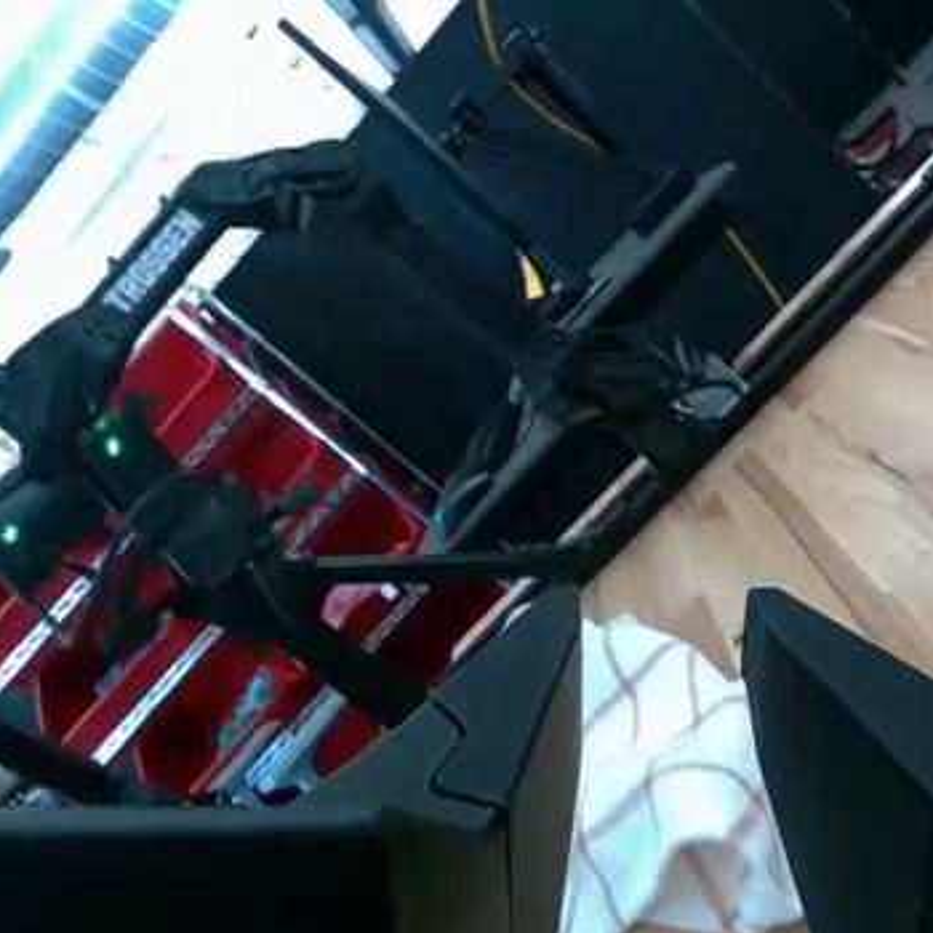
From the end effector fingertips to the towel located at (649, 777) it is 39.2 centimeters.
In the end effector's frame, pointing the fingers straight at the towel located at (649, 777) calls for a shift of 2.1 centimeters right and 26.2 centimeters down.
